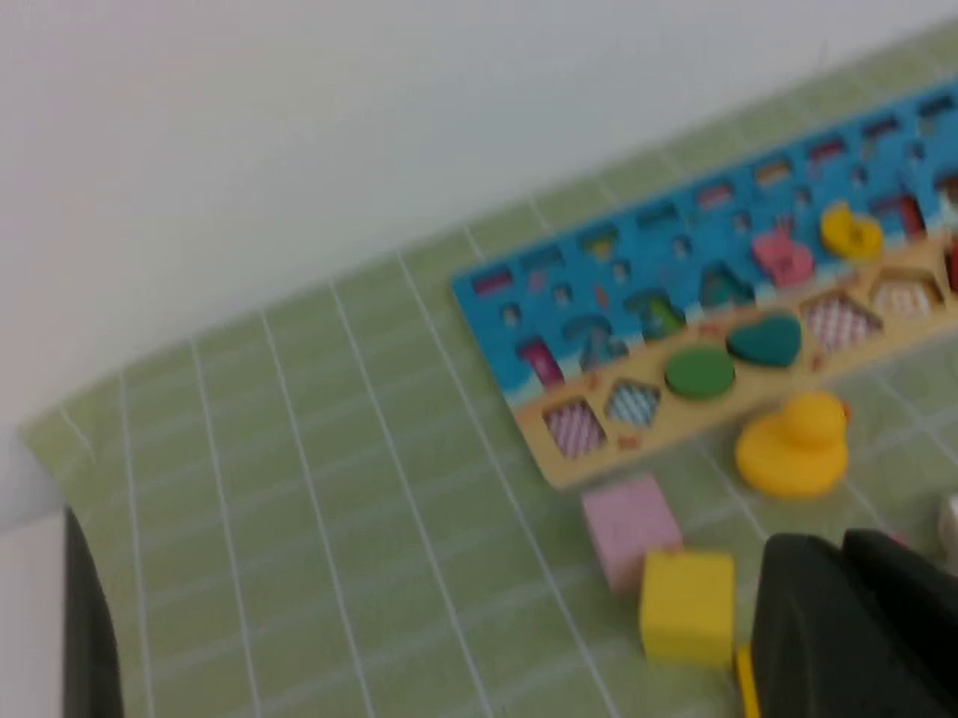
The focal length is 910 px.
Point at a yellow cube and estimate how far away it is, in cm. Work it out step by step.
Pixel: (689, 600)
Opposite edges: (687, 549), (687, 663)
Apparent size = 663 - 549 = 114 px
True size ≈ 4.6 cm
Depth = focal length · true size / apparent size = 910 · 4.6 / 114 = 36.7 cm
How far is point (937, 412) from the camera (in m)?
0.43
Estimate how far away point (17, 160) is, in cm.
49.7
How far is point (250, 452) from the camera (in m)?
0.51
